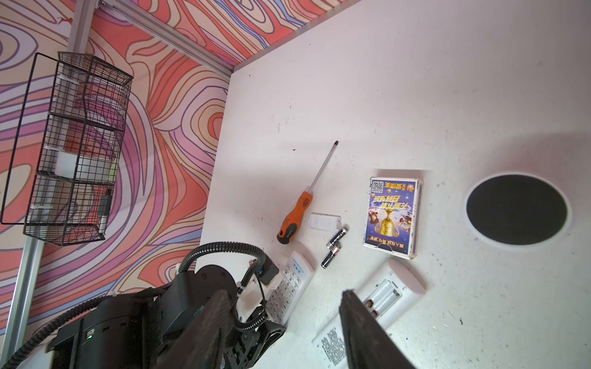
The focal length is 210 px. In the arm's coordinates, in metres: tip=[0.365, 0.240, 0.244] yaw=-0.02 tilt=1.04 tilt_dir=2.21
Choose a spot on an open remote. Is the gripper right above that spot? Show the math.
Open remote: pixel (382, 295)
Spot straight below the gripper: (417, 268)
Offset right in the image ≈ -0.040 m
Offset up in the image ≈ -0.031 m
Image right, in the arm's axes = (cos(yaw), sin(yaw)) = (cos(-0.02), sin(-0.02)) = (1.000, -0.020)
Image up, in the arm's axes = (-sin(yaw), cos(yaw)) = (0.020, 1.000)
Move = offset right × image right + offset up × image up = -0.040 × (1.000, -0.020) + (-0.031) × (0.020, 1.000) = (-0.041, -0.030) m
Target = tip + move = (0.365, 0.240) + (-0.041, -0.030) = (0.324, 0.210) m
Length of the move = √((-0.041)² + (-0.030)²) = 0.051 m
Lined up (within 0.02 m)? 0.051 ≥ 0.02, so no
